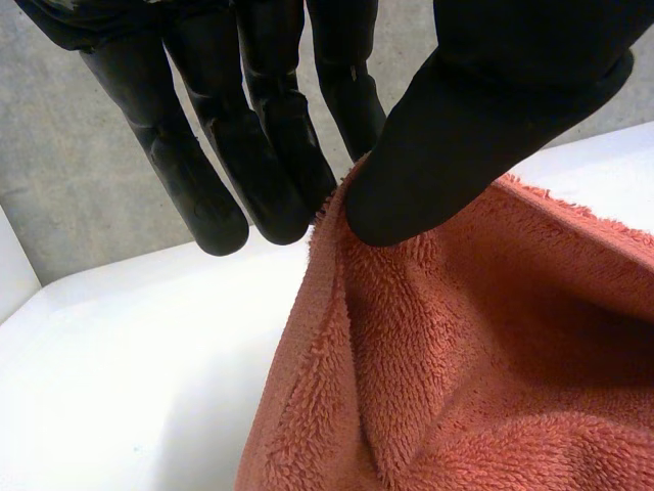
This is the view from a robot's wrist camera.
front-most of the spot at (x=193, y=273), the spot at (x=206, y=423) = the spot at (x=206, y=423)
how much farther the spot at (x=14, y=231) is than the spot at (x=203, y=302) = 0.173 meters
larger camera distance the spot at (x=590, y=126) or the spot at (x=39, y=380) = the spot at (x=590, y=126)
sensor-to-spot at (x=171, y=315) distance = 0.394 meters
